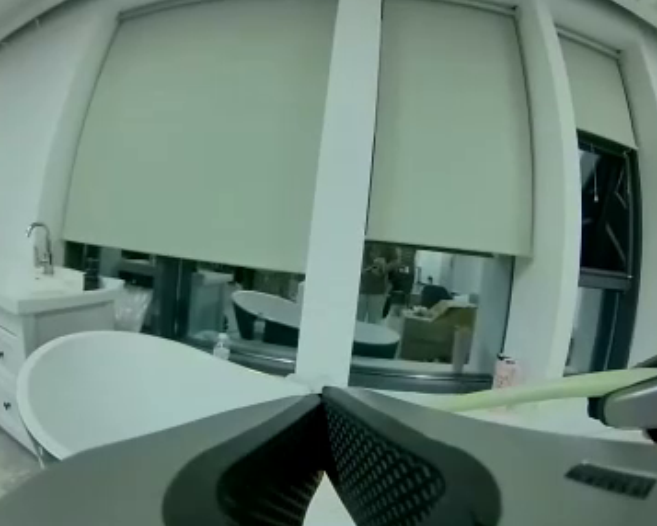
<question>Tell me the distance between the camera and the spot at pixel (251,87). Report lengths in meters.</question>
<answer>1.149</answer>
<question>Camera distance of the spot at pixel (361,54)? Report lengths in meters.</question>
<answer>0.989</answer>
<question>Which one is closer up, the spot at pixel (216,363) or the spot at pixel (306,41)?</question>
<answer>spot at pixel (216,363)</answer>
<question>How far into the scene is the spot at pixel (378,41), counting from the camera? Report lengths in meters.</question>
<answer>0.989</answer>
